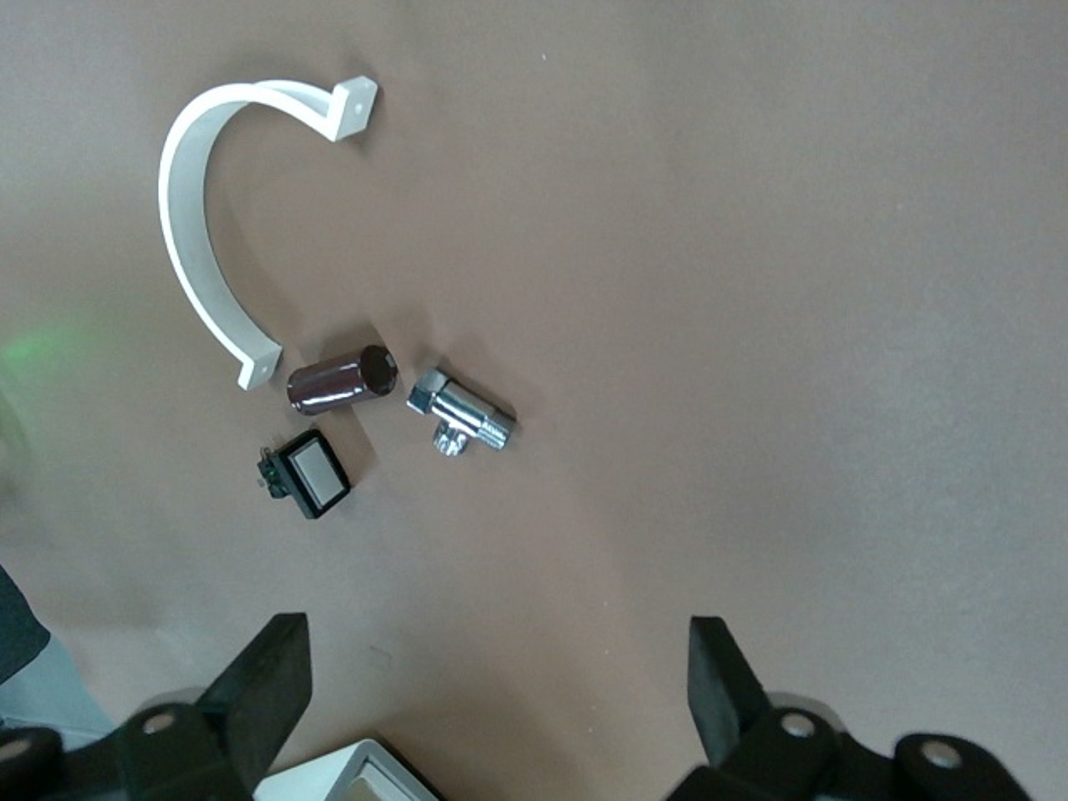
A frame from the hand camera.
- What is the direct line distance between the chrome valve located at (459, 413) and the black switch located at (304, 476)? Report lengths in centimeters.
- 12.8 centimeters
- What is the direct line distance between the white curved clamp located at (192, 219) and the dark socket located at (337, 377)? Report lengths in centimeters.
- 12.6 centimeters
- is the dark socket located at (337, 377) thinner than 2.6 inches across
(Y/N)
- Y
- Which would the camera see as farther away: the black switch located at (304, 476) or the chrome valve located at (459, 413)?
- the black switch
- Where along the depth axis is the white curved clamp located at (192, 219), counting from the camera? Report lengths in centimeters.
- 36.8 centimeters
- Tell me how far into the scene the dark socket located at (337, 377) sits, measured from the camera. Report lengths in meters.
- 0.359 meters
